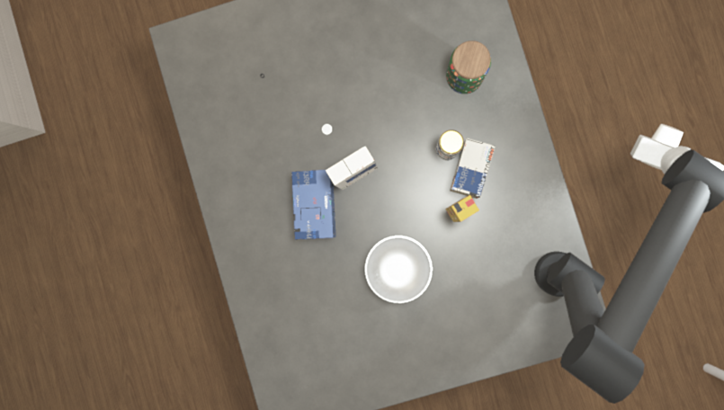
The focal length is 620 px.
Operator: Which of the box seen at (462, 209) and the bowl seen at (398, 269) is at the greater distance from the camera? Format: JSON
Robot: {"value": "bowl"}
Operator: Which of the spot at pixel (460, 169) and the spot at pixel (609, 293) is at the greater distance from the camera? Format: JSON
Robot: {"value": "spot at pixel (609, 293)"}
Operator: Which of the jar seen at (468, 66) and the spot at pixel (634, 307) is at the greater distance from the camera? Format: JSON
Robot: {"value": "jar seen at (468, 66)"}
